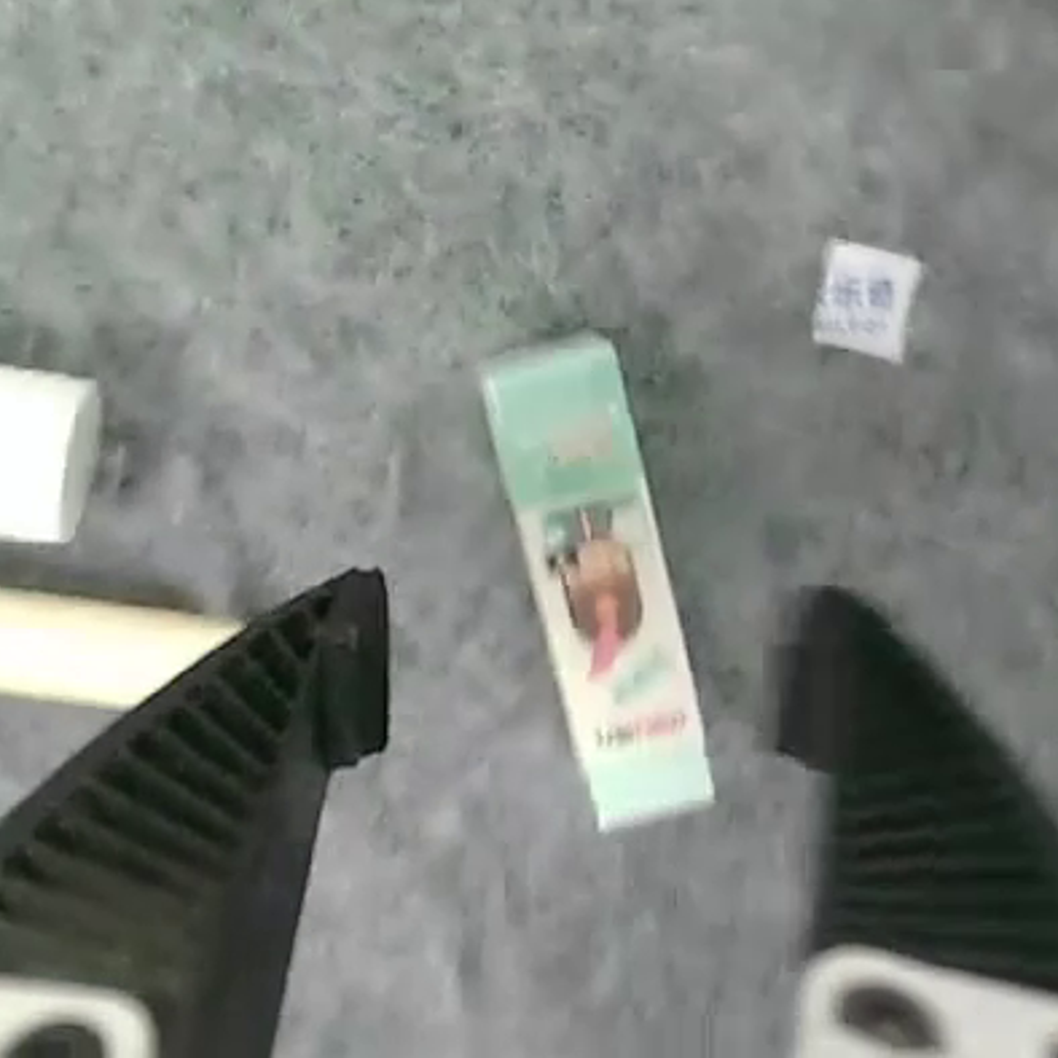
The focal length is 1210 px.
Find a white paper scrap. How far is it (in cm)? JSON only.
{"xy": [863, 299], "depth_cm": 16.6}
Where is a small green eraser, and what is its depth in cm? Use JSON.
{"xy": [600, 578], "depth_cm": 16.0}
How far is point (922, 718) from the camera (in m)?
0.106
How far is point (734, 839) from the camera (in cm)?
17.8
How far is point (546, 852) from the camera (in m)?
0.176
